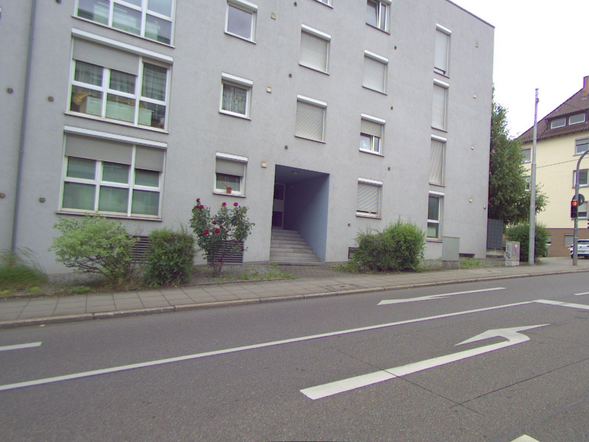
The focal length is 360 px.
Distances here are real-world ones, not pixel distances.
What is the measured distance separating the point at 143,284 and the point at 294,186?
9.60 meters

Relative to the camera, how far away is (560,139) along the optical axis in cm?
3440

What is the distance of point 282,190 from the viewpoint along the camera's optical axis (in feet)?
60.6

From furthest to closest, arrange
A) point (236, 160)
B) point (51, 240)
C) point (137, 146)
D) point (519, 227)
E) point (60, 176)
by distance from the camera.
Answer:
point (519, 227), point (236, 160), point (137, 146), point (60, 176), point (51, 240)

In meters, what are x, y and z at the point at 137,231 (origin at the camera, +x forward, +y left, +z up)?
(11.48, 4.90, -0.31)

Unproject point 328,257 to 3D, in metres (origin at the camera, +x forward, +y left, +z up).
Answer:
(14.90, -1.43, -1.44)

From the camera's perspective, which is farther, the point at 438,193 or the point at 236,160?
the point at 438,193

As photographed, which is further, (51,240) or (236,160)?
(236,160)

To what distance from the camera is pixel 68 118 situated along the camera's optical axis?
10.7 metres

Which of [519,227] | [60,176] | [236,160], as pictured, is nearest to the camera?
[60,176]

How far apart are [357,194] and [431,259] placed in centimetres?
484

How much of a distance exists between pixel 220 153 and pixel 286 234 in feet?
16.2

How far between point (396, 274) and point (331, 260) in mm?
3494

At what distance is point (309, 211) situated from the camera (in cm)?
1598

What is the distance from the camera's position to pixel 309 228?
626 inches

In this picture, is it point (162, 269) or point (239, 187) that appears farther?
point (239, 187)

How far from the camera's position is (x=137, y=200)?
11779 mm

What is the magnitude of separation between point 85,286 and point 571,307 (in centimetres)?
1056

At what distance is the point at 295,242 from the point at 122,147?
7.49m

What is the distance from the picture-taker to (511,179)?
21321 millimetres

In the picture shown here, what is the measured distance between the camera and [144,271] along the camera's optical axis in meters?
9.28

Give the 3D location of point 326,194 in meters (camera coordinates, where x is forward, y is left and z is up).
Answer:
(14.97, -1.34, 1.07)

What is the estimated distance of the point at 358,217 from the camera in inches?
618
